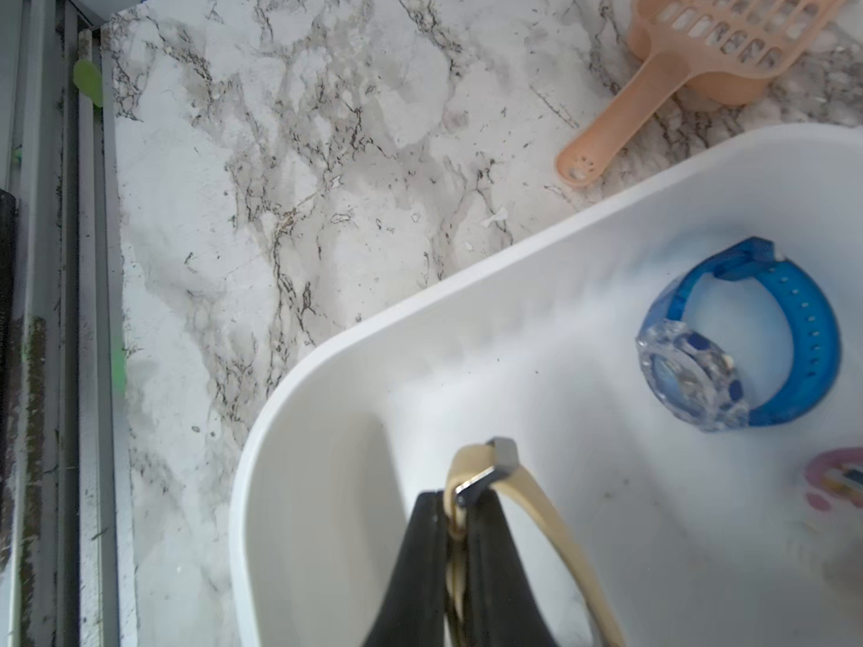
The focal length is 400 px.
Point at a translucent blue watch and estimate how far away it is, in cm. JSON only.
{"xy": [687, 368], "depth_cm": 14.1}
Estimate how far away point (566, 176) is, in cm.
19.1
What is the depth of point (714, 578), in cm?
14.4
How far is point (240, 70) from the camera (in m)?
0.26
